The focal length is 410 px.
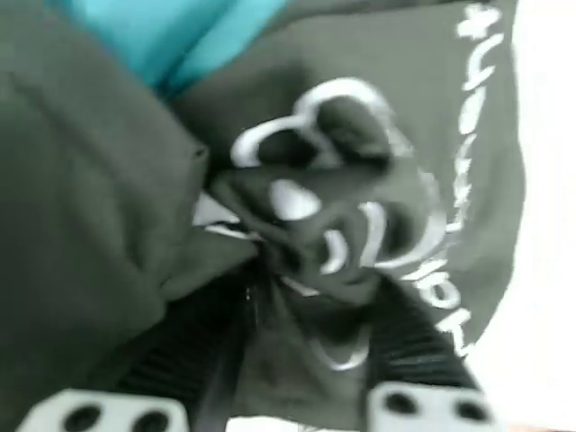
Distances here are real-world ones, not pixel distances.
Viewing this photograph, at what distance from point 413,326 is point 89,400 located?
2.75 inches

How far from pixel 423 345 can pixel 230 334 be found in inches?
1.75

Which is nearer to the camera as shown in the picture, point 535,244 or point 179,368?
point 179,368

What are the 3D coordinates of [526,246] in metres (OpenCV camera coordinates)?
(0.117, 0.017, 0.194)

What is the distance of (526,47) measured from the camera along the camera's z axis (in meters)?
0.155

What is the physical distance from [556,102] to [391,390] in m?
0.148

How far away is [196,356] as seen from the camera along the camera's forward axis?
0.090 metres

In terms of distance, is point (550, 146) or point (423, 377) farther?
point (550, 146)

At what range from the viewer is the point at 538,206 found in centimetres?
18.5

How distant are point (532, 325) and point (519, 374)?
0.037 metres

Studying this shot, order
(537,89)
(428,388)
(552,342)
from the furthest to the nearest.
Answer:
1. (552,342)
2. (537,89)
3. (428,388)

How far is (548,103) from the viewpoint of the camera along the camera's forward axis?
0.539 feet

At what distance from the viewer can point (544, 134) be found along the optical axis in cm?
17.0

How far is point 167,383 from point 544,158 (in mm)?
174

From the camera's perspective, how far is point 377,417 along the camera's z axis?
71mm

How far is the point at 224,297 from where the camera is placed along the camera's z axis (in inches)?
4.36

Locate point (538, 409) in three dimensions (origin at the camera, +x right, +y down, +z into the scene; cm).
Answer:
(15.7, 12.0, 24.6)

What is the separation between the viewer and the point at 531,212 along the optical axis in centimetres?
18.6

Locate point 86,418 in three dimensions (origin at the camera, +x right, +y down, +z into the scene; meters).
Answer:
(-0.034, 0.036, 0.072)

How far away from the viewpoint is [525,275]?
20.2 cm

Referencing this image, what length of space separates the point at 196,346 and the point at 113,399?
0.023m

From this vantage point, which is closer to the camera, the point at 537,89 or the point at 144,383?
the point at 144,383

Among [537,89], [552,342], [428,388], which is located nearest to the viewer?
[428,388]
